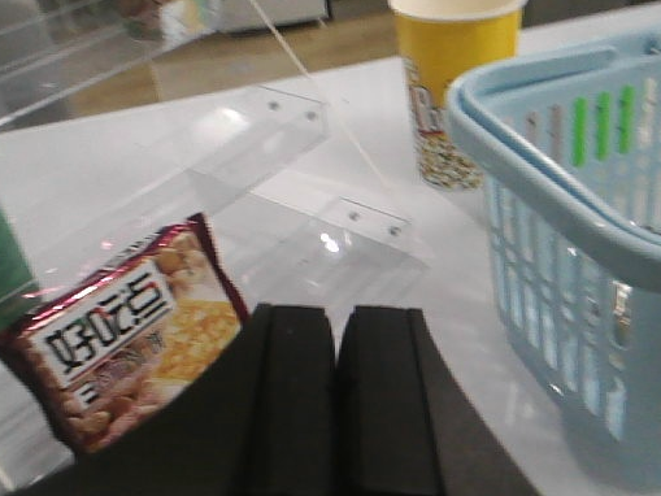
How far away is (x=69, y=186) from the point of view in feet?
2.425

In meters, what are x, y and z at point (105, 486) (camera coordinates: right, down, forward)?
(-0.023, 0.025, 0.069)

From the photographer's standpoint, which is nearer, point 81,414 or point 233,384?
point 233,384

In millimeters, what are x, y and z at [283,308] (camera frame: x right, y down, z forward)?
(-8, 10, 112)

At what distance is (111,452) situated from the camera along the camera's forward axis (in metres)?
0.074

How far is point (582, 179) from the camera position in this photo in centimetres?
46.4

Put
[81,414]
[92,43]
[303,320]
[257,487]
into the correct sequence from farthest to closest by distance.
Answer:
[92,43], [81,414], [303,320], [257,487]

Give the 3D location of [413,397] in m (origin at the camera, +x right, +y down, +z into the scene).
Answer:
(0.011, 0.021, 0.089)

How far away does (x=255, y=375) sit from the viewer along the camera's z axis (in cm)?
9.1

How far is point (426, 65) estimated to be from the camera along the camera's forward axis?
0.563m

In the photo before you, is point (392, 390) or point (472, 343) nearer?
point (392, 390)

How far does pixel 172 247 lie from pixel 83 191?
0.377 m

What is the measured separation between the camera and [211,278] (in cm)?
42.2

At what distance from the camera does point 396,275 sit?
21.56 inches

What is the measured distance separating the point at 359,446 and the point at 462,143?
0.985 feet

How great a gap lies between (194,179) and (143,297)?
11.8 cm

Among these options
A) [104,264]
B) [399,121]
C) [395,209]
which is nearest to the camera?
[104,264]

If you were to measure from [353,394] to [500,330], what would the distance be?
0.413 m

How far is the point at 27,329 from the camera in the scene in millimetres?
347

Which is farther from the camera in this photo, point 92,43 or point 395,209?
point 395,209

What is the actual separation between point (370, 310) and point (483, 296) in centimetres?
42.0

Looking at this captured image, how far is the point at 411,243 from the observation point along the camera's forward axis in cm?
58.2

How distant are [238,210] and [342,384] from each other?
575mm
